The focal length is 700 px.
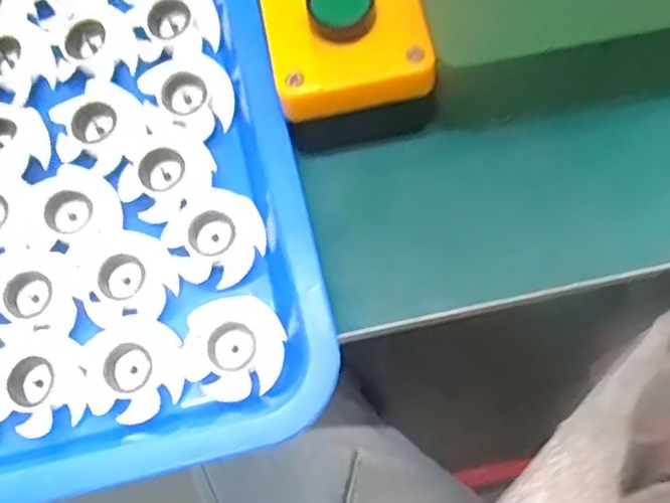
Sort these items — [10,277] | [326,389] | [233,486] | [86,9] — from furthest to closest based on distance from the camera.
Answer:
1. [233,486]
2. [86,9]
3. [10,277]
4. [326,389]

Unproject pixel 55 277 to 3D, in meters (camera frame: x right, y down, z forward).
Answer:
(-0.128, 0.012, 0.320)

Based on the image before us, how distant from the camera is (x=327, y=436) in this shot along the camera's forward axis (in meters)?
0.498

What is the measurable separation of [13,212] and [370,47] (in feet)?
0.595

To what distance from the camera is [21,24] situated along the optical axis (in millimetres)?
356

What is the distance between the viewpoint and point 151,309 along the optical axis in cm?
31.9

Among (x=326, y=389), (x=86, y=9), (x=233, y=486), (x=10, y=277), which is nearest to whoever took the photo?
(x=326, y=389)

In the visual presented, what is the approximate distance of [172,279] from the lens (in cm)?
32.3

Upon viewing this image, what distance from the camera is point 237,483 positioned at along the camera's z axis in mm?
485

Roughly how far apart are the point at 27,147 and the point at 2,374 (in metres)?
0.109

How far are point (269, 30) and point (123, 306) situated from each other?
13.8 centimetres

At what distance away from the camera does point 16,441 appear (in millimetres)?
307

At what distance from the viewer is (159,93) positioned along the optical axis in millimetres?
332

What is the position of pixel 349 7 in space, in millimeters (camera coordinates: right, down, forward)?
(6, -101, 289)

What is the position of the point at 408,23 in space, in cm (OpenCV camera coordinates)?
(3.1, -9.6, 29.5)

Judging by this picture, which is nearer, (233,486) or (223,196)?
(223,196)

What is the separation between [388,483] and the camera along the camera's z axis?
492 mm

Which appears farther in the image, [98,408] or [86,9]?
[86,9]

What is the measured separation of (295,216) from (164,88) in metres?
0.094

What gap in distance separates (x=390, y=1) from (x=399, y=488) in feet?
1.107

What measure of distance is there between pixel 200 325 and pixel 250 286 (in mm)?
31

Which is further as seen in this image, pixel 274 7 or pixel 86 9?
pixel 86 9

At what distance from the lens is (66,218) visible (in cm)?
32.9
